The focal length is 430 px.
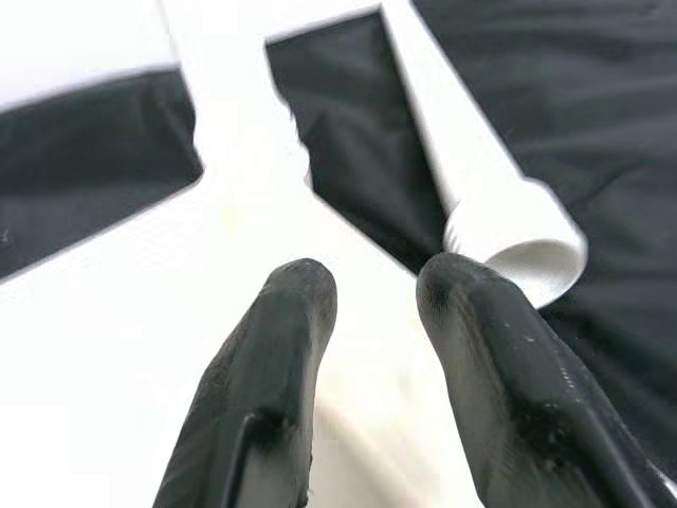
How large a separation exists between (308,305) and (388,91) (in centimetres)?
28.4

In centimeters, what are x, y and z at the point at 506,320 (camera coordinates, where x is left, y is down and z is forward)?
(-2.5, 1.0, 6.5)

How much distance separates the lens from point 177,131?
1.000 feet

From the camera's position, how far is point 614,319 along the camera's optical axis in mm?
177

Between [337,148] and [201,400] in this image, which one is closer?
[201,400]

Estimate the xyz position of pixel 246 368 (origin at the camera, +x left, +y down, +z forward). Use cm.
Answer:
(1.3, 1.6, 6.1)

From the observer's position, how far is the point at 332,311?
0.10 m

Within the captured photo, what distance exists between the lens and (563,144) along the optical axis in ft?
0.89

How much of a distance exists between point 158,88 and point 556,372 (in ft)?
1.26

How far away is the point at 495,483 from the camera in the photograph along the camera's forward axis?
0.203 feet

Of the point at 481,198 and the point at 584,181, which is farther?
the point at 584,181

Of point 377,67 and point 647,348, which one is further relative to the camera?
point 377,67

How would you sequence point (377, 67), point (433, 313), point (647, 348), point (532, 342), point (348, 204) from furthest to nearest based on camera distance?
1. point (377, 67)
2. point (348, 204)
3. point (647, 348)
4. point (433, 313)
5. point (532, 342)

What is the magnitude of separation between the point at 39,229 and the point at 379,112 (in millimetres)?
225

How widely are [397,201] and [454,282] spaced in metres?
0.16

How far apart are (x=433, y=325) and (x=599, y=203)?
0.611 ft

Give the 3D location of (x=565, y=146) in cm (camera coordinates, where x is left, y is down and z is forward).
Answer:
(-14.1, -6.8, 26.9)

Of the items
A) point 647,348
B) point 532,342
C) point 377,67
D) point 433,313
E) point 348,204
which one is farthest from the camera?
point 377,67

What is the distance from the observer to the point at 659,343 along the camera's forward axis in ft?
0.55

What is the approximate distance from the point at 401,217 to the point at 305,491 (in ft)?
0.57

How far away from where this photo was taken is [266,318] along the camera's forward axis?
6.8 cm

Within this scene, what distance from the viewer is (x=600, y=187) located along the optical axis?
239 mm

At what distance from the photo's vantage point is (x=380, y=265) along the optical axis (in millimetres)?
208
